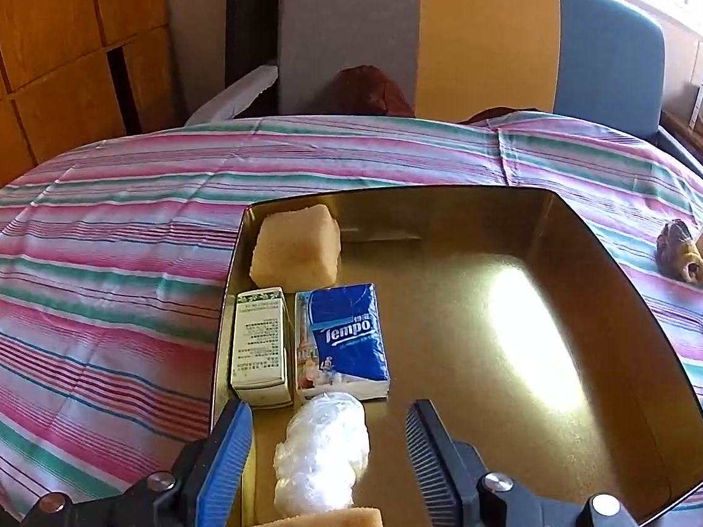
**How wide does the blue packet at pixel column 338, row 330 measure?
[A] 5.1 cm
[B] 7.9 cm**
A

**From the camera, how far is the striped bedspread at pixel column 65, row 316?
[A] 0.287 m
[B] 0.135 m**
A

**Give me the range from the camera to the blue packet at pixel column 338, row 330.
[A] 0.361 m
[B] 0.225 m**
B

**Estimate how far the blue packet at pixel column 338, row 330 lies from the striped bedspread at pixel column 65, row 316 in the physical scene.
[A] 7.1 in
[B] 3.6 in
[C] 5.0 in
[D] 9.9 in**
D

